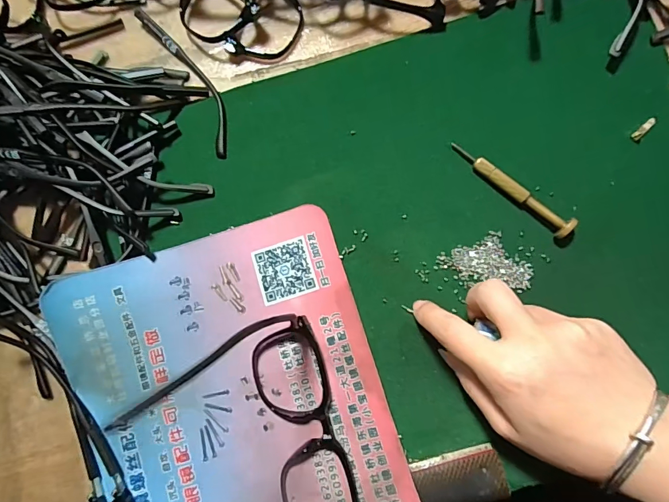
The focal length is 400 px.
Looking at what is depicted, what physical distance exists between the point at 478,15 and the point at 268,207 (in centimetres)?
20.7

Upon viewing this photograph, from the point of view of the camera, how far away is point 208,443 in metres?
0.258

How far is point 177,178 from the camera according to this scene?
0.948 ft

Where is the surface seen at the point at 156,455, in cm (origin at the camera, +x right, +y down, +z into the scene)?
(-11.9, 13.6, 25.7)

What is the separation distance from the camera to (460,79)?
0.294m

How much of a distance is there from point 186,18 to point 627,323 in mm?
381

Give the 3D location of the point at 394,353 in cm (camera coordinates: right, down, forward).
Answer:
(3.9, 6.8, 26.8)

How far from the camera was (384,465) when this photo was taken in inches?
9.87

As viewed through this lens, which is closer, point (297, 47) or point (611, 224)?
point (611, 224)

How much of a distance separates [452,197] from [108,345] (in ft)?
0.841

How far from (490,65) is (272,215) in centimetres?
19.0

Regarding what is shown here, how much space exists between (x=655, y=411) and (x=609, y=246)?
0.117 meters

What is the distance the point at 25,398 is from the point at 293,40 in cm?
32.2

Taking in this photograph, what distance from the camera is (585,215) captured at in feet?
0.908

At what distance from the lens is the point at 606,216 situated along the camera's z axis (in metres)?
0.276

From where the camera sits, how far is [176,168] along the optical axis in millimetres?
291

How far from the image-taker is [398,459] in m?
0.249

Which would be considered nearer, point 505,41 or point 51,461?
point 51,461

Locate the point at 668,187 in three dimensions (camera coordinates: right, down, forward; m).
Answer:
(0.220, -0.042, 0.277)

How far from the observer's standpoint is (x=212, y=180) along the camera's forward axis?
28.8 centimetres
